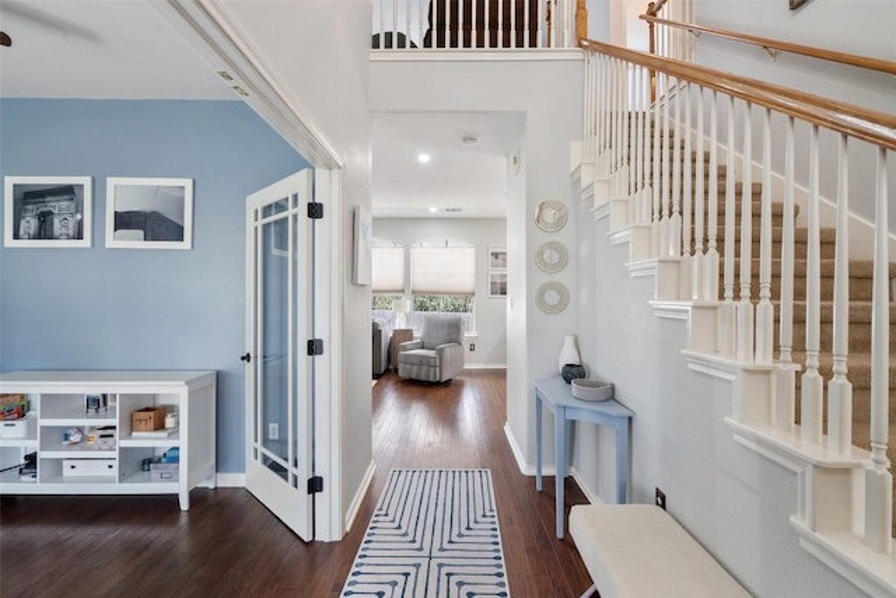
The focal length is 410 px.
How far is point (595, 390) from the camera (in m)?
2.359
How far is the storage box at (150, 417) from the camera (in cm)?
258.4
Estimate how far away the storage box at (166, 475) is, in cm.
262.3
